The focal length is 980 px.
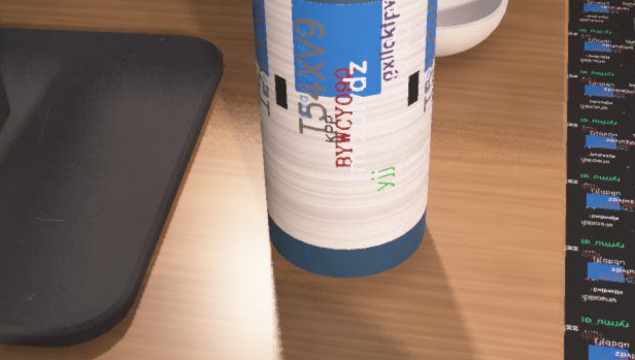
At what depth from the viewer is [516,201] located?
1.380 feet

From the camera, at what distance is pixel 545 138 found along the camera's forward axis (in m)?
0.457

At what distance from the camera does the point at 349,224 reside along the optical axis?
0.369m

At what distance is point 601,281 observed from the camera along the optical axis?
167.6 centimetres

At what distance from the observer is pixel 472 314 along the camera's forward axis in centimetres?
36.8

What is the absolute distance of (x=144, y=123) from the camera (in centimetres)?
45.8

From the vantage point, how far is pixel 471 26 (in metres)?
0.488

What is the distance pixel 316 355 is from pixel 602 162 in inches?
66.70

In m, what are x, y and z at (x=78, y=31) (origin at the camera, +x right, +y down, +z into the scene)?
(-0.129, -0.080, 0.530)

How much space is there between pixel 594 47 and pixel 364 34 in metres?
2.104

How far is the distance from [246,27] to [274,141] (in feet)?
0.665

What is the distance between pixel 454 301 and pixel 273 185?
82 millimetres

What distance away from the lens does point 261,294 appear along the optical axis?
379mm

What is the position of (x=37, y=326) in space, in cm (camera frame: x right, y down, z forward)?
(-10.1, 5.3, 35.5)

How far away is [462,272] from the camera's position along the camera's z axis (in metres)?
0.386

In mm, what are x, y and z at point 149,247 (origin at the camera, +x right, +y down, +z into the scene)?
(-67, 27, 392)
